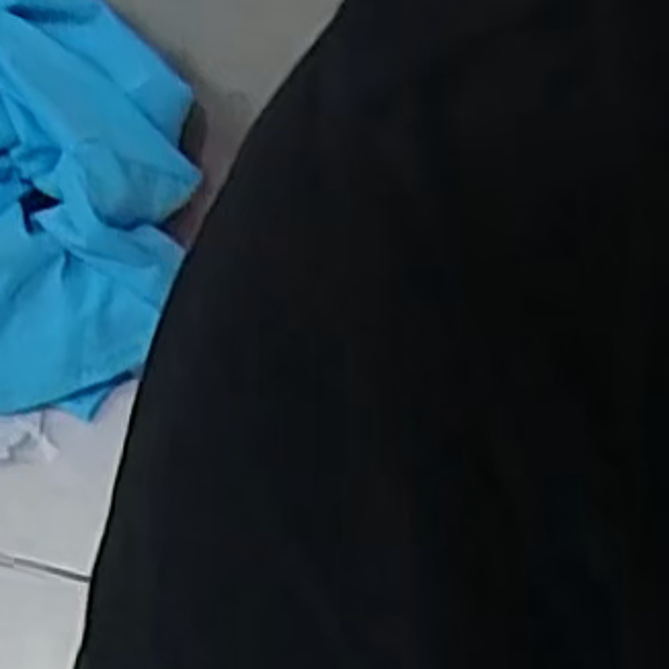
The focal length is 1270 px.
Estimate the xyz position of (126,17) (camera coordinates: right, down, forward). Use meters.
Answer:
(-0.129, -0.196, 0.796)

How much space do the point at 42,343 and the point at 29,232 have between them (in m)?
0.07

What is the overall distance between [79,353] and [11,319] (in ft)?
0.15

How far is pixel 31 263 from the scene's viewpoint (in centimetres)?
76.6

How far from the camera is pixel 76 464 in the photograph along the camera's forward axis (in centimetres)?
78.3

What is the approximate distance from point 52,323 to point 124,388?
0.195 feet

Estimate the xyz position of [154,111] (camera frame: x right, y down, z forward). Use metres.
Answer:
(-0.111, -0.137, 0.791)

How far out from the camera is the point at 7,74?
780mm

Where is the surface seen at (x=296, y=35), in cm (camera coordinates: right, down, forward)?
(-1.9, -14.3, 62.0)

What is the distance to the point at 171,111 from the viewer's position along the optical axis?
0.80 m

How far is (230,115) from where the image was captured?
80.6 cm

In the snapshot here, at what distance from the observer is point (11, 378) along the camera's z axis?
78.5 centimetres

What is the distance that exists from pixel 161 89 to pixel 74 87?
5.6 cm

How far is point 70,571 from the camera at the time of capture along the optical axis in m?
0.74

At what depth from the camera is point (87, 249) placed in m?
0.77

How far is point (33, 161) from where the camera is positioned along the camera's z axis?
0.79m
